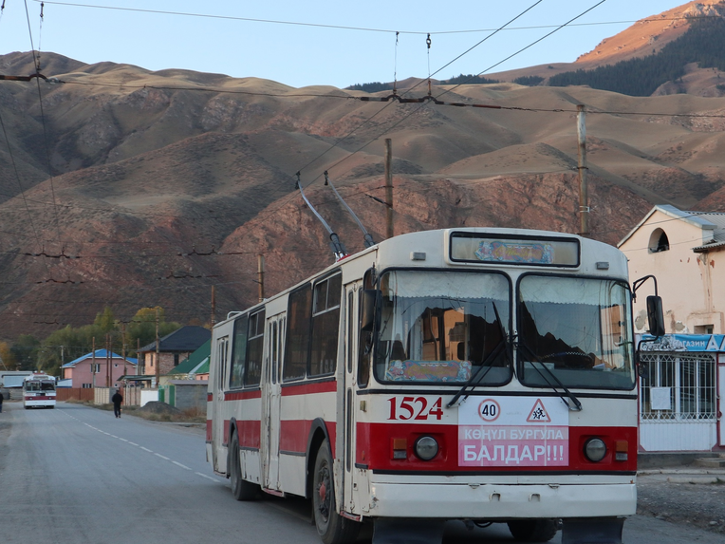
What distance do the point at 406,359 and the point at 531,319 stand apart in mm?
1254

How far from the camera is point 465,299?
9.50 metres

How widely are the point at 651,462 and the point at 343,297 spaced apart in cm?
1592

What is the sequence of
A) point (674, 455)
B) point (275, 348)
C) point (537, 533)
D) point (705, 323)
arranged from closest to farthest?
point (537, 533), point (275, 348), point (674, 455), point (705, 323)

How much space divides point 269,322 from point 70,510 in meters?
3.98

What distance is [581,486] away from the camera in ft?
30.4

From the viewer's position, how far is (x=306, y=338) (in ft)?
39.9

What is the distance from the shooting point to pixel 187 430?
49.6m

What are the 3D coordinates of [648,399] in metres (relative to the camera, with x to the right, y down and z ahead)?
(7.18, 3.19, 25.33)

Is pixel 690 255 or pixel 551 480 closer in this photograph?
pixel 551 480

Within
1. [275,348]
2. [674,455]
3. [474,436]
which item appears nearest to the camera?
[474,436]

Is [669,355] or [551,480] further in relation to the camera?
[669,355]

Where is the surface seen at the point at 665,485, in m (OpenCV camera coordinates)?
(5.57, 3.92, 18.49)

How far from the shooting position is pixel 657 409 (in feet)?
83.1

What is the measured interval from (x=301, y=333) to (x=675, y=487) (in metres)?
8.98

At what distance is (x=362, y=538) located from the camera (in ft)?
36.4

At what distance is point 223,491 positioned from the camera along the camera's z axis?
715 inches

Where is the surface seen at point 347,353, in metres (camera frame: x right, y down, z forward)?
(-0.14, 0.81, 10.17)

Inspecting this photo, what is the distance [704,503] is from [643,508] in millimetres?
925

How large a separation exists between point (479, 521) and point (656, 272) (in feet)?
108

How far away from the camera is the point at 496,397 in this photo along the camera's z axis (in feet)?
30.3

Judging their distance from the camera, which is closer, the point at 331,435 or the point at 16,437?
the point at 331,435

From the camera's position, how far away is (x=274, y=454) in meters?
13.7
